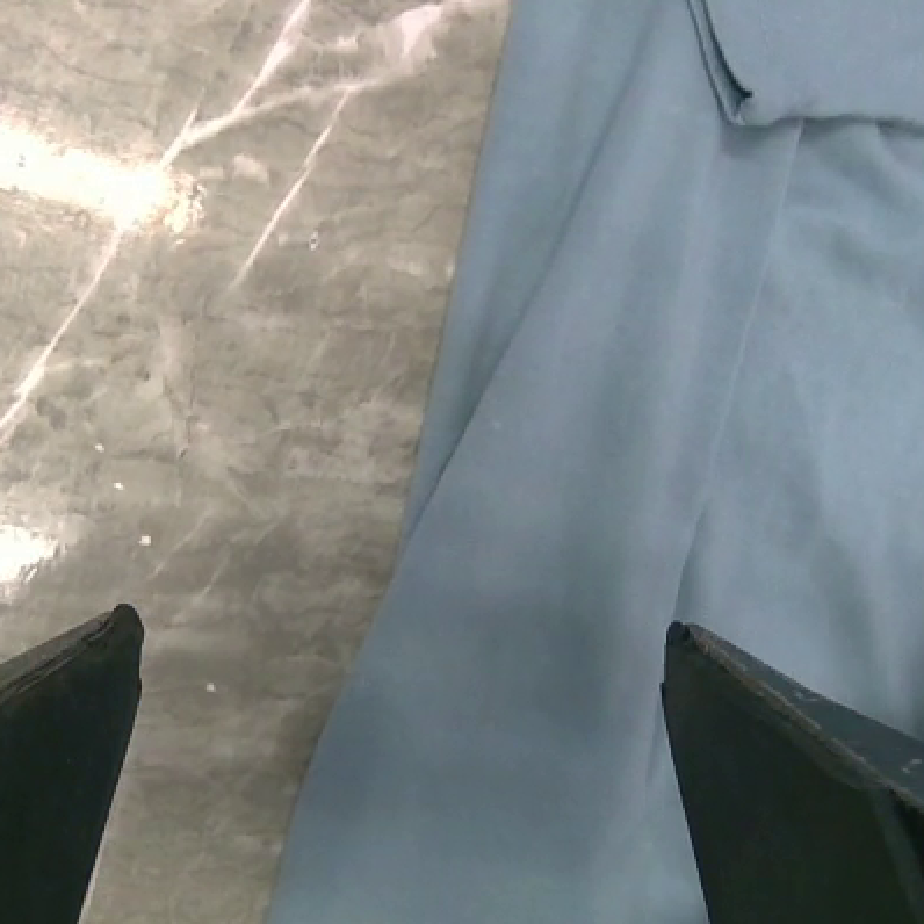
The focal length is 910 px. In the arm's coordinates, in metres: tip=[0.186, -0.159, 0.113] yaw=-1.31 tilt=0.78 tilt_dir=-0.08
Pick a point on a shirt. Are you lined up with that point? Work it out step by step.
Shirt: pixel (813, 386)
Where the gripper would land if lowered straight down: (296, 538)
Error right in the picture: about 0.161 m
Error up in the picture: about 0.043 m
Picture right, in the arm's axes = (cos(yaw), sin(yaw)) = (cos(-1.31), sin(-1.31)) = (0.258, -0.966)
Picture up, in the arm's axes = (-sin(yaw), cos(yaw)) = (0.966, 0.258)
Move = error right * picture right + error up * picture up = 0.161 * (0.258, -0.966) + 0.043 * (0.966, 0.258) = (0.083, -0.144) m
Target = tip + move = (0.186, -0.159) + (0.083, -0.144) = (0.269, -0.303) m
Length of the move = sqrt(0.083^2 + (-0.144)^2) = 0.166 m
Lined up (within 0.02 m)? 0.166 >= 0.02, so no
